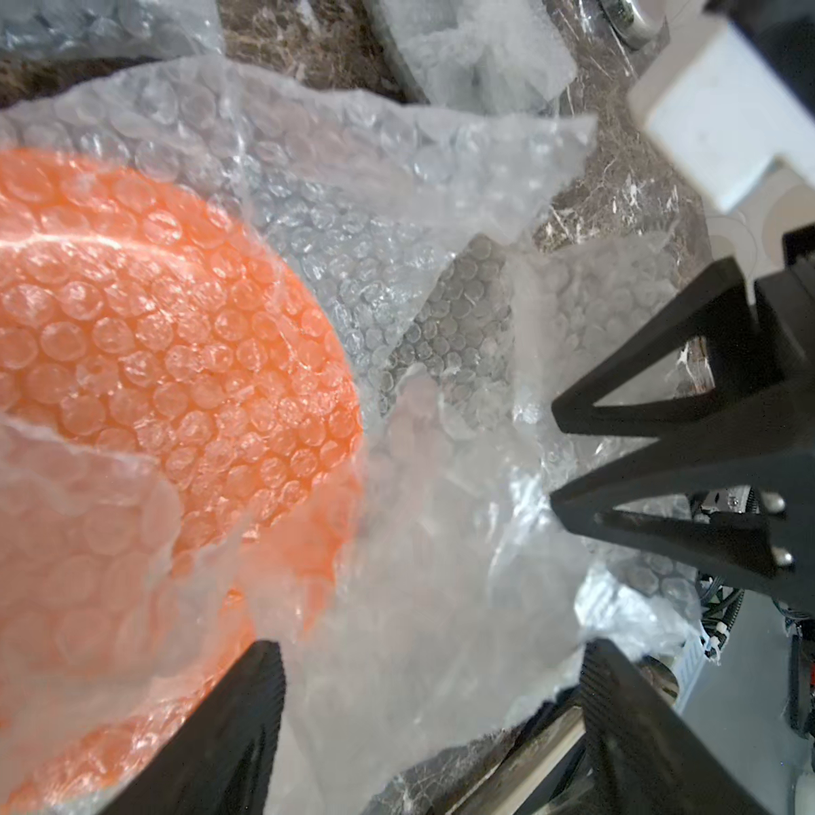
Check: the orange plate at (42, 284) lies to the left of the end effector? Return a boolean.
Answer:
True
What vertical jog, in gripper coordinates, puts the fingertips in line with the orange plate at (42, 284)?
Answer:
Up: 6.2 centimeters.
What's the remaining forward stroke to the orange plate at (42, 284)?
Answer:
5.4 centimeters.
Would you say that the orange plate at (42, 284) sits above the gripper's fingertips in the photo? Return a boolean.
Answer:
True.
